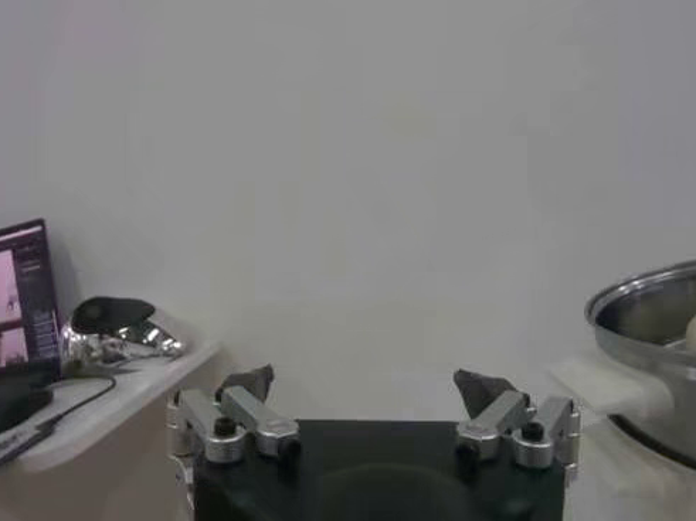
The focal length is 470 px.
Operator: What distance separates point (156, 74) from the camera in m? Answer in JSON.
Robot: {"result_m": 0.668}
Operator: For the log: distance between point (214, 337) and point (240, 91) in m? Answer in JSON.
Robot: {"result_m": 0.362}
Operator: How far does the camera sit from point (214, 337) in m? Answer in JSON.
Robot: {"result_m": 0.704}
Operator: Distance of point (505, 319) from the lens in m? Answer in JSON.
Robot: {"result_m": 0.653}
Operator: Based on this photo, what's the distance between point (156, 74) and point (141, 155) in m? Answer in JSON.
Robot: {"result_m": 0.117}
Operator: closer to camera: point (141, 155) or point (654, 302)? Answer in JSON.
Robot: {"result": "point (654, 302)"}
Operator: the depth at point (292, 391) in m? Answer in JSON.
Robot: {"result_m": 0.701}
